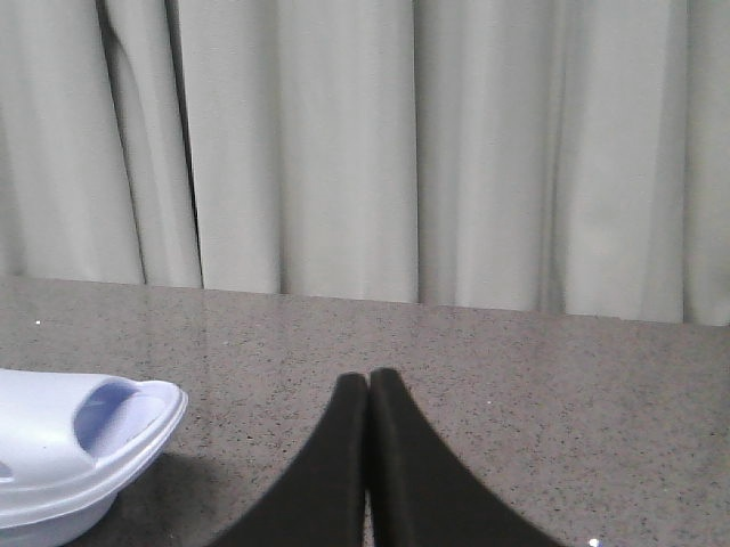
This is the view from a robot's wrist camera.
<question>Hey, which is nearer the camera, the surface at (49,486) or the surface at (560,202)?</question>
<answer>the surface at (49,486)</answer>
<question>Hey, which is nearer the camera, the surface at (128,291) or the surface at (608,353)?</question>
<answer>the surface at (608,353)</answer>
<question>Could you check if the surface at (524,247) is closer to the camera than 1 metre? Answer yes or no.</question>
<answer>yes</answer>
